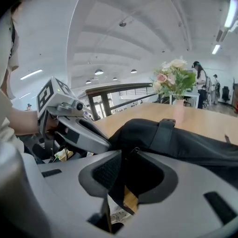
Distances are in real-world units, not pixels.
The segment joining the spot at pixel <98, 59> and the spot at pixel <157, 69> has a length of 511.9 cm.
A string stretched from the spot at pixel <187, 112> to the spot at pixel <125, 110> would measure 53.9 cm.
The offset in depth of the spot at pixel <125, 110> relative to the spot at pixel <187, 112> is 31.7 cm.
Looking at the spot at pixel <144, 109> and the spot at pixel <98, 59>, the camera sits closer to the spot at pixel <144, 109>.
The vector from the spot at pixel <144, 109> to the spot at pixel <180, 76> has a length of 42.9 cm.
